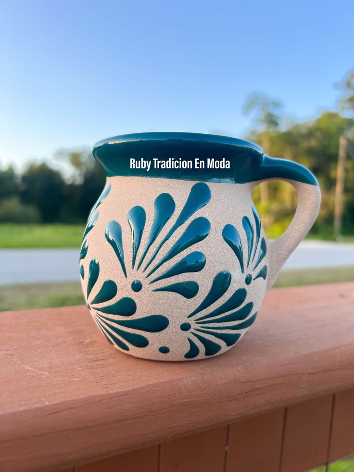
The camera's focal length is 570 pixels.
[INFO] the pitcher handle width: 4 cm.
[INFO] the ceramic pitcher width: 9 cm.
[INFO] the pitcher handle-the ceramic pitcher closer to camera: The ceramic pitcher.
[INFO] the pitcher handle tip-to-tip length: 7 cm.
